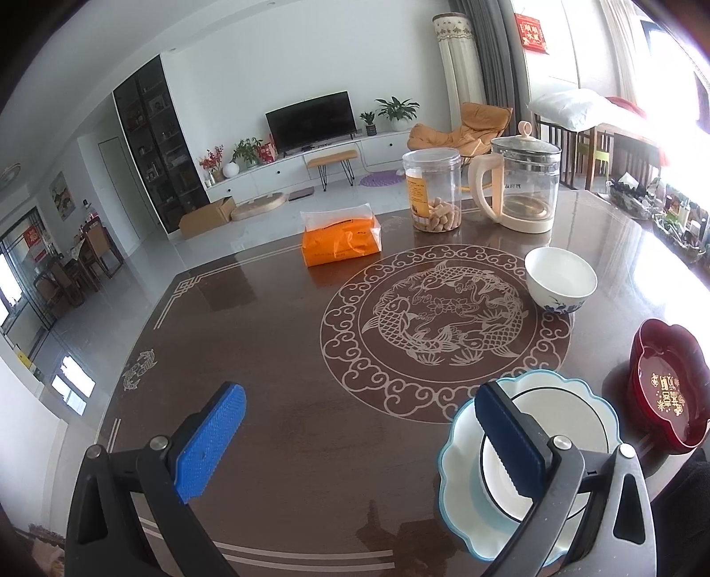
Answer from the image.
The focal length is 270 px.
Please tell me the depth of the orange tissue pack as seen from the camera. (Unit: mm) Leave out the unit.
486

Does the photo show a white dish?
Yes.

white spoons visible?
No.

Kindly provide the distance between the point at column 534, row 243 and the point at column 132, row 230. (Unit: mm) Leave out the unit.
4755

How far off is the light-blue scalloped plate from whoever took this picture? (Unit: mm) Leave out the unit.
185

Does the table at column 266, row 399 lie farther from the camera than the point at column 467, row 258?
No.

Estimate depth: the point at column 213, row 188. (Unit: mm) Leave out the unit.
2490

